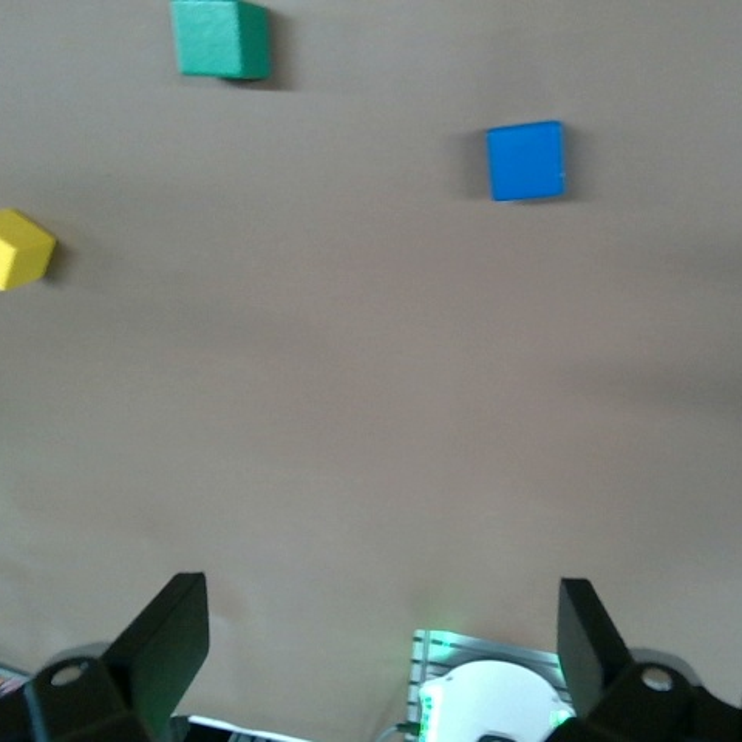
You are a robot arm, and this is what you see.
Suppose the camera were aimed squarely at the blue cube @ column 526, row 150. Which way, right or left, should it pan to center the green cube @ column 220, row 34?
left
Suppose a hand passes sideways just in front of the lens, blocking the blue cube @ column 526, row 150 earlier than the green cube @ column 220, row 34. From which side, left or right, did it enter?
right
